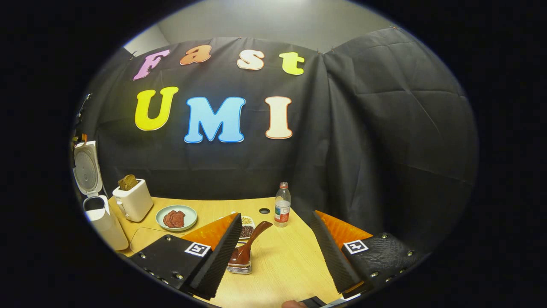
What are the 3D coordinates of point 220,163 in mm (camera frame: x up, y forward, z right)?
(-40, 691, -284)

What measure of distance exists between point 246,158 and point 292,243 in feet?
1.718

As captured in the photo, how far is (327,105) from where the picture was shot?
0.811 m

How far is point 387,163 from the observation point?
0.476m

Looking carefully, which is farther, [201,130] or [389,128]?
[201,130]

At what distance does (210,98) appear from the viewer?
0.651 meters

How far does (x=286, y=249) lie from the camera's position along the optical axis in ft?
1.114

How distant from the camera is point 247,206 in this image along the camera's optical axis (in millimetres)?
616

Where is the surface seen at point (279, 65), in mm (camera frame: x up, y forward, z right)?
(744, 781, 37)

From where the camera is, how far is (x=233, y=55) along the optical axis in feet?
2.201

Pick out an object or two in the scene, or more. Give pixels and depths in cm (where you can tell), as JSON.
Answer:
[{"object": "white rice cooker", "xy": [101, 220]}, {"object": "dark wooden spoon", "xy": [251, 237]}, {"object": "wooden table", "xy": [290, 256], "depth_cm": 30.6}, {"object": "white toaster", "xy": [133, 199]}, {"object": "low holder", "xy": [239, 267]}, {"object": "water bottle", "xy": [282, 204]}]

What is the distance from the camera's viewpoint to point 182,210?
1.559ft

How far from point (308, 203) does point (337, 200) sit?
185mm

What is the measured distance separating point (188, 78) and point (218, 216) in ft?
2.920

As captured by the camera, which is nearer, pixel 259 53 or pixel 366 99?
pixel 366 99

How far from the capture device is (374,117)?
554 millimetres

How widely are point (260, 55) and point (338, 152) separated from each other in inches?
36.17

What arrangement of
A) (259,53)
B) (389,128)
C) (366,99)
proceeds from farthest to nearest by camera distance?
(259,53) > (366,99) > (389,128)
